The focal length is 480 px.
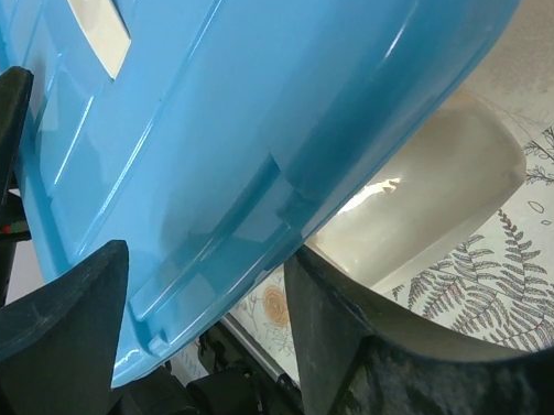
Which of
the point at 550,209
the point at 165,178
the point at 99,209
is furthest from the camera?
the point at 550,209

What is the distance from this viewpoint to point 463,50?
114mm

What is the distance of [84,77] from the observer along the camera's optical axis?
0.667 feet

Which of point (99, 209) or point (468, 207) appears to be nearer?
point (468, 207)

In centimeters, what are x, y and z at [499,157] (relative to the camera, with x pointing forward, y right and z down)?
(13.6, 5.8, -1.3)

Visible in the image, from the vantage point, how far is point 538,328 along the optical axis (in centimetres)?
27.9

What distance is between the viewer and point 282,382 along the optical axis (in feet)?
1.51

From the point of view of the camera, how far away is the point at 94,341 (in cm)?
10.2

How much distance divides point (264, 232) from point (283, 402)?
14.12 inches

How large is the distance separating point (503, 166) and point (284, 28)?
70mm

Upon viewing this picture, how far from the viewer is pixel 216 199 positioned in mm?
152

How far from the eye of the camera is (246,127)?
0.14 m

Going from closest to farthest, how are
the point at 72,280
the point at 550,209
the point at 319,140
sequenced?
the point at 72,280 < the point at 319,140 < the point at 550,209

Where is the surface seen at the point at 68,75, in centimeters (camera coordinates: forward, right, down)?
(21.3, -9.9, -6.3)

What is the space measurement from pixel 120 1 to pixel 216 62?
6.7 cm

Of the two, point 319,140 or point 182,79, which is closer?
point 319,140

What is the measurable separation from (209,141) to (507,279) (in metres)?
0.21

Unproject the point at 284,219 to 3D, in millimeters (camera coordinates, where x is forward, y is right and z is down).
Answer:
(135, 2, 3)

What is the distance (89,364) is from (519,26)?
0.27m

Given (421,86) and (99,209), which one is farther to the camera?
(99,209)

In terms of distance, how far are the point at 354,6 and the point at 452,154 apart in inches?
1.99

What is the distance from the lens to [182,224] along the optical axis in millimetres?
162

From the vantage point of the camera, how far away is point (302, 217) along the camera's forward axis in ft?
0.44
